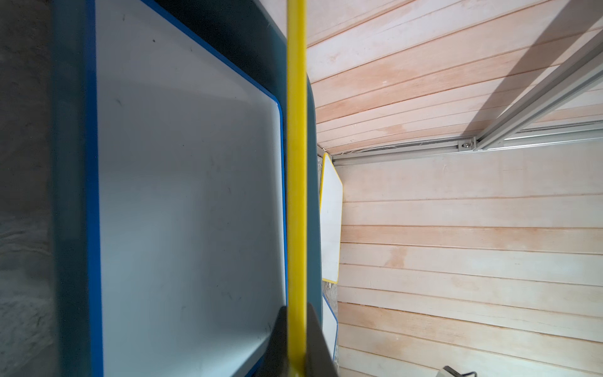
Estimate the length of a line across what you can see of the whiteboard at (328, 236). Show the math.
True size ≈ 29.5 cm
Opposite edges: (326, 280), (332, 165)
Size in pixels = √((332 - 326)² + (280 - 165)²) = 115 px
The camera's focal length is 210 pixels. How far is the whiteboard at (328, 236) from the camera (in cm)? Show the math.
Depth = focal length × true size / size in pixels = 210 × 29.5 / 115 = 53.9 cm
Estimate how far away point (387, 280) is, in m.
0.65
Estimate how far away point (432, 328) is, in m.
0.60
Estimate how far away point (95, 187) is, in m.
0.11
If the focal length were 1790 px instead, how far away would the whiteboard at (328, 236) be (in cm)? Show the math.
Depth = focal length × true size / size in pixels = 1790 × 29.5 / 115 = 459.2 cm
